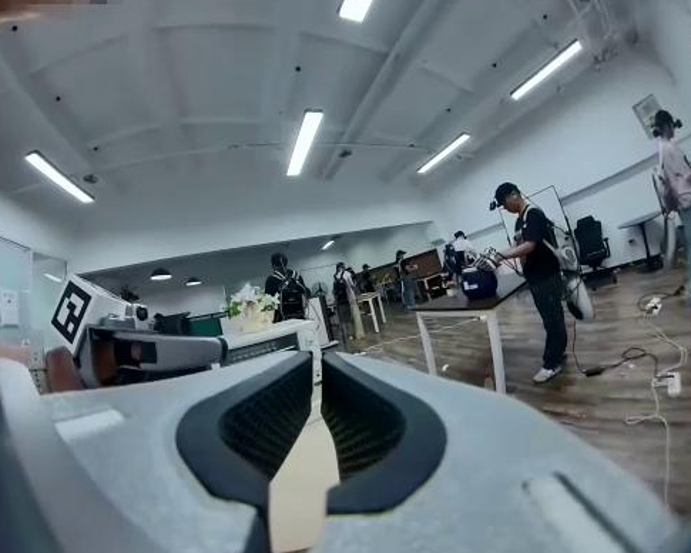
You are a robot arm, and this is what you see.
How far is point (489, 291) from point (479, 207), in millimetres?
~3616 millimetres
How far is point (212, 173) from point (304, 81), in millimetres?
~2345 millimetres
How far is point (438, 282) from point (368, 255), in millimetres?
~1832 millimetres
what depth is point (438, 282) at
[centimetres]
509.8 centimetres or so.
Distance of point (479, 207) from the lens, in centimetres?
It's about 421.8 centimetres away.
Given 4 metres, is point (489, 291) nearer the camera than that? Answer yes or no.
Yes.
